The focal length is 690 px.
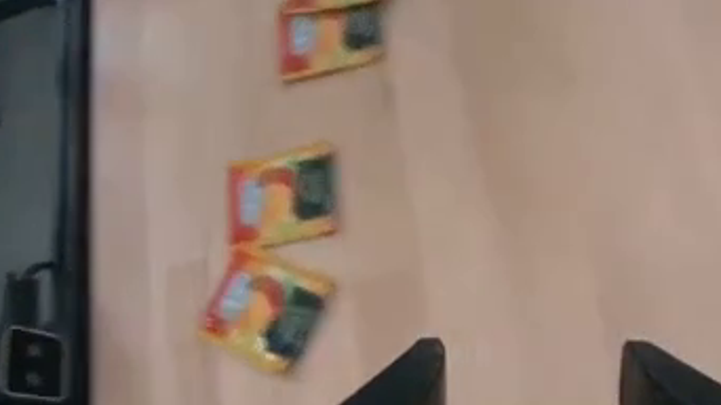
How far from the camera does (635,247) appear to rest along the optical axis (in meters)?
0.363

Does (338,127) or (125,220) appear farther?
(125,220)

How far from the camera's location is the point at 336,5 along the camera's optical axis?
499 mm

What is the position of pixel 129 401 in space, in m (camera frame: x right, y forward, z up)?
(-0.144, 0.454, -0.127)

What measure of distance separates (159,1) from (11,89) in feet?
5.077

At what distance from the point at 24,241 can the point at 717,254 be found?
5.564 feet

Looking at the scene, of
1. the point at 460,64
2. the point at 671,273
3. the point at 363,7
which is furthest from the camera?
the point at 363,7

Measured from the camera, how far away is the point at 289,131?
48.4 centimetres

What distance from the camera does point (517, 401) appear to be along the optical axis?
357 mm

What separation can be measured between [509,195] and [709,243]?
4.64 inches

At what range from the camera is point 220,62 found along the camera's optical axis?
0.532 meters

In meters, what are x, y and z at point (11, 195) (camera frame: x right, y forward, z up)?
(-0.824, 1.809, 0.010)

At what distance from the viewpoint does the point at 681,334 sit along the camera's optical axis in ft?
1.101

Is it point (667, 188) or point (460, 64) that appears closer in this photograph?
point (667, 188)

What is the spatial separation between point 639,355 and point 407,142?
354 mm

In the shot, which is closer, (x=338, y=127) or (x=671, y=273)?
(x=671, y=273)

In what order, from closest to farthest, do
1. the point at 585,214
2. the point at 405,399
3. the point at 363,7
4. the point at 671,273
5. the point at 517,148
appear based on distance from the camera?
the point at 405,399, the point at 671,273, the point at 585,214, the point at 517,148, the point at 363,7

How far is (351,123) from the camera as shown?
46.8cm

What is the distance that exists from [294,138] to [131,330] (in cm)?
16.5

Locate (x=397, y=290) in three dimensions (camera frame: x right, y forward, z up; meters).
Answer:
(0.023, 0.409, -0.052)

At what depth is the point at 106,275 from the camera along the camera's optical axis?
1.640 ft

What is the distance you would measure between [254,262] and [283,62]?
0.147m

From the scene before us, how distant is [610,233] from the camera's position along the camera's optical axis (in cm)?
37.2
